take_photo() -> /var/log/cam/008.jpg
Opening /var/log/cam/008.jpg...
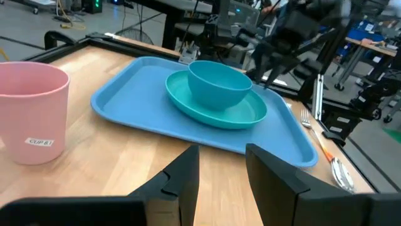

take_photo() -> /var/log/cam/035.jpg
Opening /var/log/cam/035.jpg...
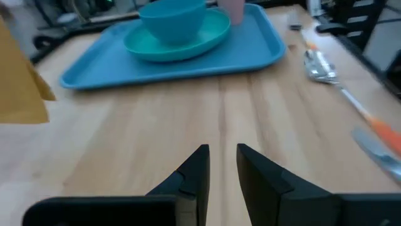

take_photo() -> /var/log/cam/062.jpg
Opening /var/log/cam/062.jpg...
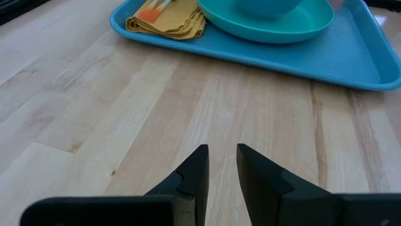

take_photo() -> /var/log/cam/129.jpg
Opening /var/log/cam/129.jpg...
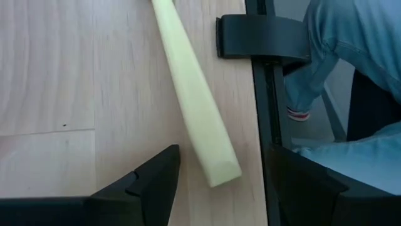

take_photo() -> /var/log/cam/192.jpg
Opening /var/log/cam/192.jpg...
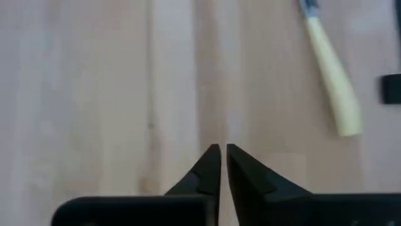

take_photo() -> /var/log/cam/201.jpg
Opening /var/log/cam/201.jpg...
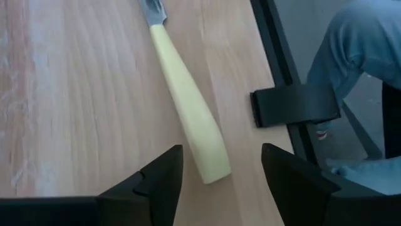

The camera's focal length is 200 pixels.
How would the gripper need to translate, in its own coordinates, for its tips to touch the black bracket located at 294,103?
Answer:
Relative to the jaws and in their own frame, the black bracket located at 294,103 is 5.1 cm to the right, 1.7 cm up and 3.3 cm forward.
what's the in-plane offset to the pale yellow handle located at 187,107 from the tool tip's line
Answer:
Getting the TCP in line with the pale yellow handle located at 187,107 takes 1.9 cm to the left and 1.6 cm up.
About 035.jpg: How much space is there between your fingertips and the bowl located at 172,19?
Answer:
Measured from the fingertips, the bowl located at 172,19 is 35.2 cm away.
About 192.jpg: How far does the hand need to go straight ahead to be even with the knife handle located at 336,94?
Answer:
The fingertips would come level with the knife handle located at 336,94 after a forward move of 7.9 cm.
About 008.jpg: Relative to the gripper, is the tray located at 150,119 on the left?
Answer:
Yes
